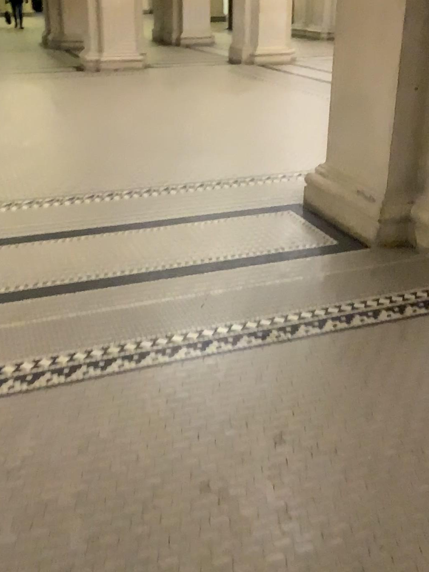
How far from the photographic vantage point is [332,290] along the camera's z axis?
2.98 metres

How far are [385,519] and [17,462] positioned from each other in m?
1.01

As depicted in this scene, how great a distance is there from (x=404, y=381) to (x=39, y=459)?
122cm

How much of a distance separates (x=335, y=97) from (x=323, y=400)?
202 centimetres

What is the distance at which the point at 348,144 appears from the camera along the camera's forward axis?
364 centimetres

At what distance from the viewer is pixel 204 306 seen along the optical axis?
9.27 feet

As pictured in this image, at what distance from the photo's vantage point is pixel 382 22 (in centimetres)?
321

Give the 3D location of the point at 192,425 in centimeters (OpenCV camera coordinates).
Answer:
(-7, 43, 207)

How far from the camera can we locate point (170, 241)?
11.6 ft

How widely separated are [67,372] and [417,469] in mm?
1199

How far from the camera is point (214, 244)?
3.50m

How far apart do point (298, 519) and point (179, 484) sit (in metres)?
0.33

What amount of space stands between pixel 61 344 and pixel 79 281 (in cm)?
56

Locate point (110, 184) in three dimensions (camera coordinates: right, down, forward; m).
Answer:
(-0.70, -0.69, 4.47)

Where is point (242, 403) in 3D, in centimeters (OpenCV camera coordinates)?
(9, 38, 218)

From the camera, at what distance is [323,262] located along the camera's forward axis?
10.8ft

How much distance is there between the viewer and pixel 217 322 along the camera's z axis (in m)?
2.69

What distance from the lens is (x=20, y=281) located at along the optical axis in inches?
120
